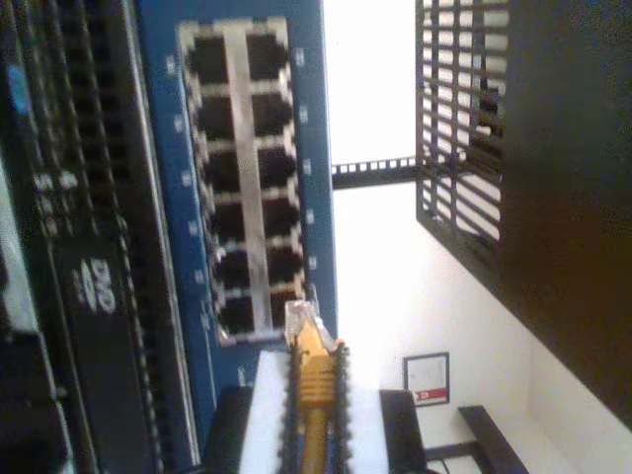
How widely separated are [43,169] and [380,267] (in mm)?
2800

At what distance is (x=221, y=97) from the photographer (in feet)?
0.493

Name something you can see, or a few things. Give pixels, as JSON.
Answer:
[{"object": "small clear plug", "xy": [299, 319]}, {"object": "cable", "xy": [314, 380]}]

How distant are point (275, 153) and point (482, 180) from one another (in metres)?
0.314

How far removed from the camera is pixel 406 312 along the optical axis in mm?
3022

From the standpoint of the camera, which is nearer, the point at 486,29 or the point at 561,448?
the point at 486,29

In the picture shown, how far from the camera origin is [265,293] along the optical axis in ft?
0.555

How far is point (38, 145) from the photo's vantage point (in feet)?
0.444

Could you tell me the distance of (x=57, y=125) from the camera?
13.5cm

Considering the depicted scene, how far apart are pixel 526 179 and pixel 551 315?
0.084 m

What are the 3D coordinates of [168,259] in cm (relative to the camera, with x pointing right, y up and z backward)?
(-4.0, -0.6, -15.5)

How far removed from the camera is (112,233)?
14.5 cm

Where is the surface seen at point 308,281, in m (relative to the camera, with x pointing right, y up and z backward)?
(-0.004, -0.013, -0.171)

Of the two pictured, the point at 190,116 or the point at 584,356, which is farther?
the point at 584,356

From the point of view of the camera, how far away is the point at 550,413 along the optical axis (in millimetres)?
3379

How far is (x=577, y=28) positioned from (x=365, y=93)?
1.149 meters

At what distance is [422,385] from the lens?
3.590m
